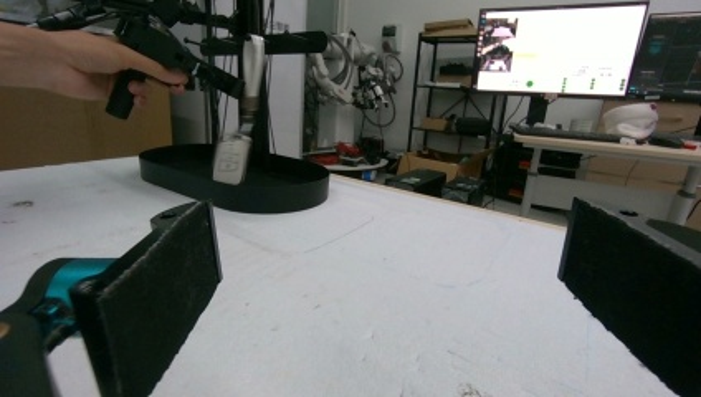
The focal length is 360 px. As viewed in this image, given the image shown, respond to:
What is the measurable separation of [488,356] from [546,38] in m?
1.670

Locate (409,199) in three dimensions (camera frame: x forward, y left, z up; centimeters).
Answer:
(46.8, -7.7, -0.2)

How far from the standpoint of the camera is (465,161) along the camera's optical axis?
8.331 feet

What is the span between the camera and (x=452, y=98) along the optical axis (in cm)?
330.4

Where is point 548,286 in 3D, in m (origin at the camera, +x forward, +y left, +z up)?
(0.271, -0.150, -0.068)

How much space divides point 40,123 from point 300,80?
1528 millimetres

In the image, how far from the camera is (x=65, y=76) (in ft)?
1.150

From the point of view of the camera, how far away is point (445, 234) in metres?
0.363

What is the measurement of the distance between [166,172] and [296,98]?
2.312 m

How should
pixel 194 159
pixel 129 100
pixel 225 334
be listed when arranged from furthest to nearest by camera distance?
pixel 194 159 → pixel 129 100 → pixel 225 334

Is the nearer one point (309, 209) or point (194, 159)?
point (309, 209)

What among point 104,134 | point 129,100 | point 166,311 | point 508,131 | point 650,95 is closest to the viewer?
point 166,311

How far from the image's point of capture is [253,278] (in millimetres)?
259

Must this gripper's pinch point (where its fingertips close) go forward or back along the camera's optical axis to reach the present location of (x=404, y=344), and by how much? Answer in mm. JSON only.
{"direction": "forward", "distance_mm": 88}

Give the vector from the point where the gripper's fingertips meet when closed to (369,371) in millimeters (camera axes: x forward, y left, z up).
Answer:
(68, -1, -81)

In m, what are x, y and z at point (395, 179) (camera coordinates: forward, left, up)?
(1.773, -0.226, 0.091)

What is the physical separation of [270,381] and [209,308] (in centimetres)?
7.3

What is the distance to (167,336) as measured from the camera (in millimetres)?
70

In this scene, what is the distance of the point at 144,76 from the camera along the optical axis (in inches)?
15.54

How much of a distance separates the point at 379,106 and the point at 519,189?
1413 millimetres

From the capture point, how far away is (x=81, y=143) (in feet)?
6.065

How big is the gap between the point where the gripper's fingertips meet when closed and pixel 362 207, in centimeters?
31.6

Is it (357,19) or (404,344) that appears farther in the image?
(357,19)

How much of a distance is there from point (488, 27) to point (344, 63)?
1.832 m

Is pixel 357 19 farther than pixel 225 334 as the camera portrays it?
Yes

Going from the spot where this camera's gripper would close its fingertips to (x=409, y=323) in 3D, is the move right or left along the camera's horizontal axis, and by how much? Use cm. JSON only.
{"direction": "right", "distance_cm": 2.7}

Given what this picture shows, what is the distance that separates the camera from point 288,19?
96.88 inches
